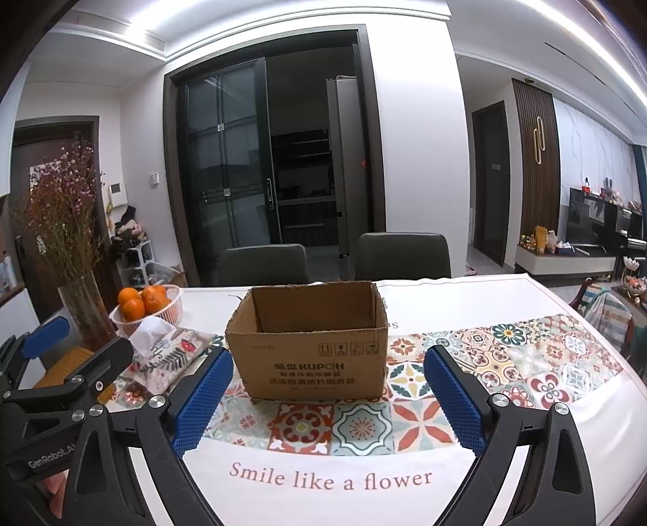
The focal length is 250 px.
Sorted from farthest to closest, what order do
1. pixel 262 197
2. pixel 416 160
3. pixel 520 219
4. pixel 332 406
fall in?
pixel 520 219
pixel 262 197
pixel 416 160
pixel 332 406

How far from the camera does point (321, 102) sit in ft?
9.392

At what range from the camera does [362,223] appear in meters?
1.756

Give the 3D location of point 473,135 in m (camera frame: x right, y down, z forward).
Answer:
(2.115, -2.064, 2.707)

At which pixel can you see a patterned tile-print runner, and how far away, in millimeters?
[506,357], 399 millimeters

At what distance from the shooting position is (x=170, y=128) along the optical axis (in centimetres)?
135.4

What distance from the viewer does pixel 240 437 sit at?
31.1 centimetres

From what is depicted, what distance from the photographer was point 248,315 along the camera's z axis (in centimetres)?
42.9

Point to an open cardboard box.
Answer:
[309, 344]

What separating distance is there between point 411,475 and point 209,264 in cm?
200.4

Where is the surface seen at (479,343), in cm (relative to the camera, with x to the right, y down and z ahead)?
(33.2, 14.1, 45.7)

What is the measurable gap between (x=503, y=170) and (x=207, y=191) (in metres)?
3.182

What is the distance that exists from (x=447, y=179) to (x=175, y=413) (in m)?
1.689

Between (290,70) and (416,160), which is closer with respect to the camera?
(416,160)

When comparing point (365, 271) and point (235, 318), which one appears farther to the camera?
point (365, 271)

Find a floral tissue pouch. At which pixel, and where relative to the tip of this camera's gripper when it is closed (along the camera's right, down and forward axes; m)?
[170,357], offset (-0.322, 0.124, 0.292)

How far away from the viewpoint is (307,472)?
258 mm

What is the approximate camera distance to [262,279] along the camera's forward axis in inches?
35.31

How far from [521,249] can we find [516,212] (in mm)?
439

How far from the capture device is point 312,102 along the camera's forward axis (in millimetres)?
2864

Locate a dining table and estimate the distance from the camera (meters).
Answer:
(465, 291), 0.679 meters
